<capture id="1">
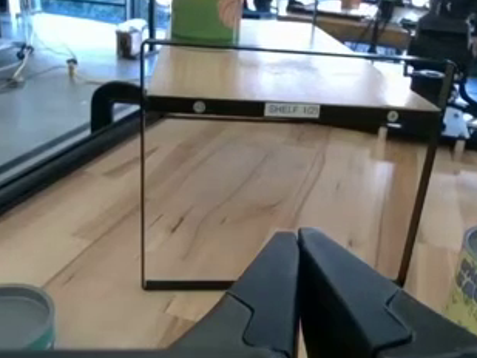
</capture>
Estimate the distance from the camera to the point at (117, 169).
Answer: Approximately 0.55 meters
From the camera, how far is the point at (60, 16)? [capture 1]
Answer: Approximately 4.39 meters
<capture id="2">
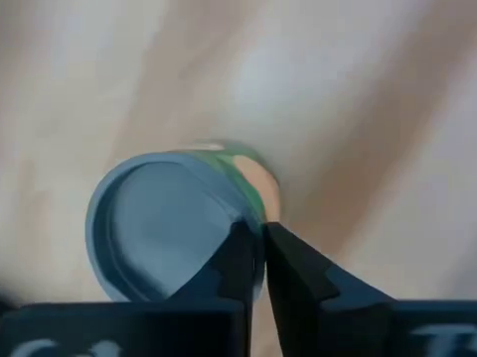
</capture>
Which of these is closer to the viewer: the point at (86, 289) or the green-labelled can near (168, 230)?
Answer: The green-labelled can near (168, 230)
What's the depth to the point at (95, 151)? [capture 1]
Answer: Approximately 0.58 meters
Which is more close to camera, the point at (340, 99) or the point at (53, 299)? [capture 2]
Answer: The point at (340, 99)
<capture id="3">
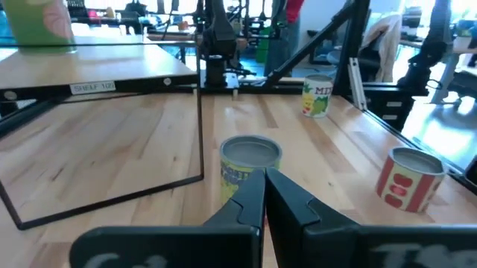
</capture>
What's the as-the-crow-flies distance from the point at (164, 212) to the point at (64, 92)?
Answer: Approximately 0.16 meters
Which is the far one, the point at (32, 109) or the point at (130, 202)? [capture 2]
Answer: The point at (32, 109)
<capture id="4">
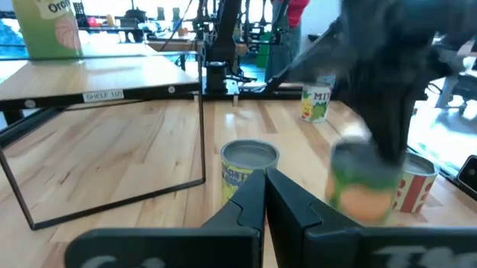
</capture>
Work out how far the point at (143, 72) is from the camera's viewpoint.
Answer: Approximately 0.32 meters
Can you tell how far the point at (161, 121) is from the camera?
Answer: Approximately 0.54 meters
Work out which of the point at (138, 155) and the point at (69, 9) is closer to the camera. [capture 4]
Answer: The point at (69, 9)
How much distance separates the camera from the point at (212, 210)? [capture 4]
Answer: Approximately 0.31 meters
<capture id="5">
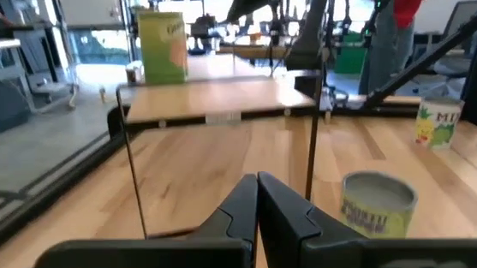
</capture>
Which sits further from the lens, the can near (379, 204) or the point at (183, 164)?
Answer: The point at (183, 164)
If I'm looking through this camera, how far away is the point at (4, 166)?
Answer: Approximately 2.20 meters
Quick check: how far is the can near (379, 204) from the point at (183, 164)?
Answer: Approximately 0.31 meters
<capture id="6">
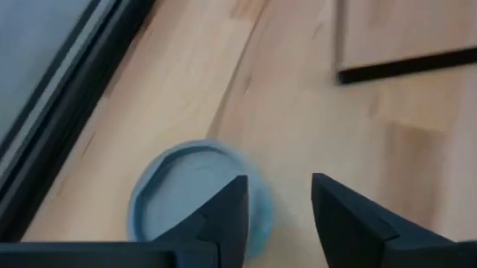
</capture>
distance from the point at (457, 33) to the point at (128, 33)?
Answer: Approximately 0.23 meters
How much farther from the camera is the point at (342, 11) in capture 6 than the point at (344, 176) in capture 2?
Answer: 0.03 meters
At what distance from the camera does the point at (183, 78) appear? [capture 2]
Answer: Approximately 0.16 meters
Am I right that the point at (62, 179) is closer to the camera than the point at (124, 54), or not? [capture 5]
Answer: Yep
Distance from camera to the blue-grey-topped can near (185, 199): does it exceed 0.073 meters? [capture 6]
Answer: Yep
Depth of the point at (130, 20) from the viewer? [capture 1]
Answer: Approximately 4.30 meters
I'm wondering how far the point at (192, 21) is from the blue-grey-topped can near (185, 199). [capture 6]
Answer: Approximately 0.15 meters
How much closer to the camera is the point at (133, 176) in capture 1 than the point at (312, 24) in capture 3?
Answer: 3.25 meters
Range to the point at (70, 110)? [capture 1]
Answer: Approximately 3.33 meters
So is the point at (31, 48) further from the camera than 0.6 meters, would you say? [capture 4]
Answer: Nope
